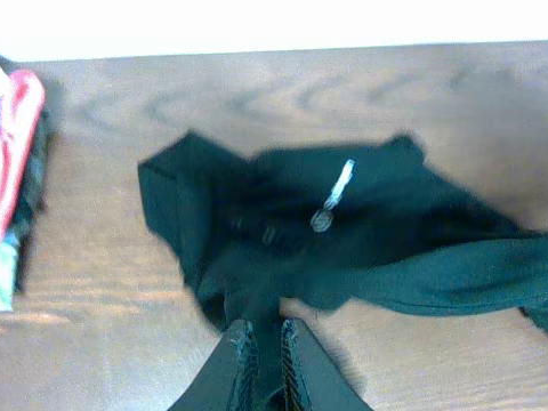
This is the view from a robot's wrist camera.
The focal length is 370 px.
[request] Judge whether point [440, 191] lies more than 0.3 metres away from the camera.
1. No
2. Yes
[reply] 2.
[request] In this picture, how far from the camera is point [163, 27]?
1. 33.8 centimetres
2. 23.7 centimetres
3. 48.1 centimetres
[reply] 3.
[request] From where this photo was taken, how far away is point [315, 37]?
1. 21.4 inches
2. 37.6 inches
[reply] 1.
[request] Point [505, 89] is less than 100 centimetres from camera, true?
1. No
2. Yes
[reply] 2.
